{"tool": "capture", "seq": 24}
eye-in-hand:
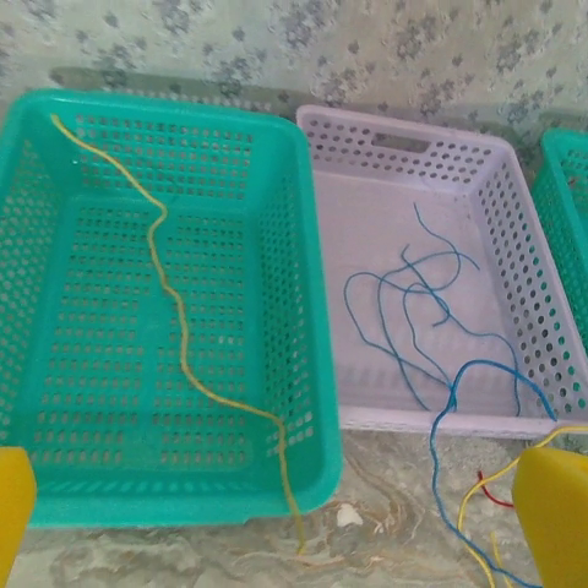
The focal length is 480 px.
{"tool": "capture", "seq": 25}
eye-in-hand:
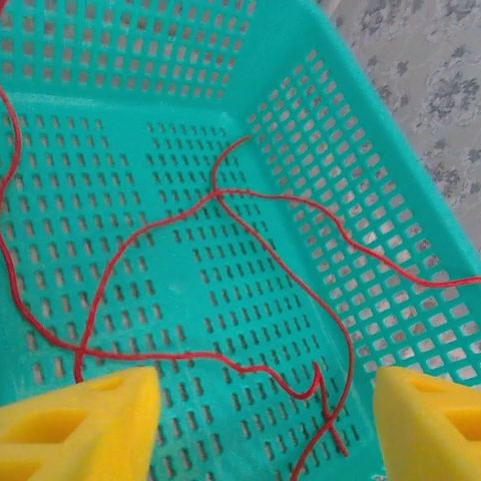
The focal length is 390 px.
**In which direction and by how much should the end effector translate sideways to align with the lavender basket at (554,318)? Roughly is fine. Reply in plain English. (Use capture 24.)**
Estimate: 26 cm to the right.

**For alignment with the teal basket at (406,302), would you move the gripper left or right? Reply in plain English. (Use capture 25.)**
Hmm, right.

